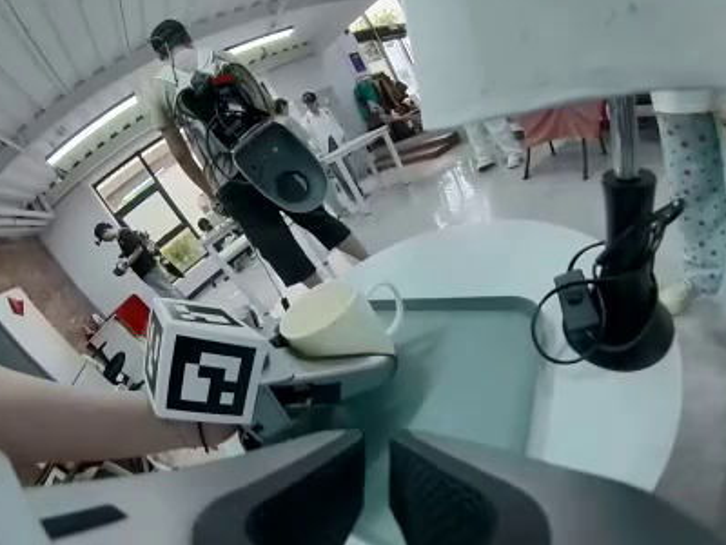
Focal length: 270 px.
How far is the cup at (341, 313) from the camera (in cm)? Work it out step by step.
Real size ~ 6.8 cm
Edge pixels: (341, 282), (341, 355)
Size in the image = 355 - 282 = 73 px
Distance from the camera = focal length * real size / size in the image = 270 * 6.8 / 73 = 25.2 cm
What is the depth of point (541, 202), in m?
1.621
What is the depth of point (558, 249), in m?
0.300
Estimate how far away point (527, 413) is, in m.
0.182
